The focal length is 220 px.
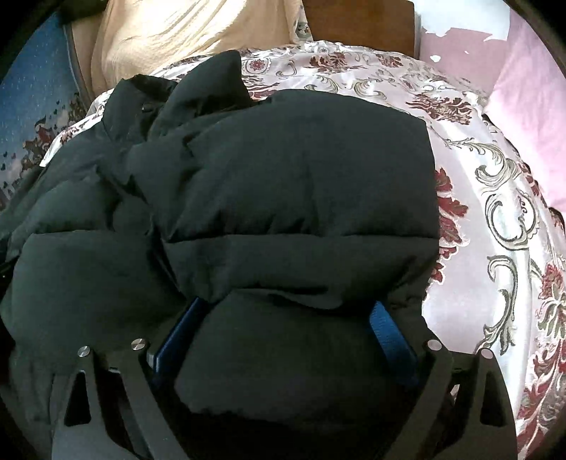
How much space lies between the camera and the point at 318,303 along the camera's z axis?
3.63 inches

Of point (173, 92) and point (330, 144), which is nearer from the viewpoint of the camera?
point (330, 144)

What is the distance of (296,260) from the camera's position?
9.5cm

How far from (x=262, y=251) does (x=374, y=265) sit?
5.2 centimetres

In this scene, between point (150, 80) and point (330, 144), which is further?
point (150, 80)

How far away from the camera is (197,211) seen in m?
0.108

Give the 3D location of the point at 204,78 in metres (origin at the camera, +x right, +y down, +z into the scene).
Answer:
(-0.087, -0.178, 0.179)

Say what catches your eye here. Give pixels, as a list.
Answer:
- bedspread (495, 198)

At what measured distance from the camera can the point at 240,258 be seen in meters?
0.099

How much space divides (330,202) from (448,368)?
9.0 centimetres

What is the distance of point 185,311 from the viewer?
0.295ft

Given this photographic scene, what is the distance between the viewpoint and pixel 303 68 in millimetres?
396

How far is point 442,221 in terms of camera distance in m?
0.141

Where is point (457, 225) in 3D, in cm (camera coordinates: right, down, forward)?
(14.4, -1.1, 13.7)

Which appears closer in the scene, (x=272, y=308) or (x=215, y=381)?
(x=215, y=381)

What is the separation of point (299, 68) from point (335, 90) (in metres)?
0.194

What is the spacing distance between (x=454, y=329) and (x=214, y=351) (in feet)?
0.450

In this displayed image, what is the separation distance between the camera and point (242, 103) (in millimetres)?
201
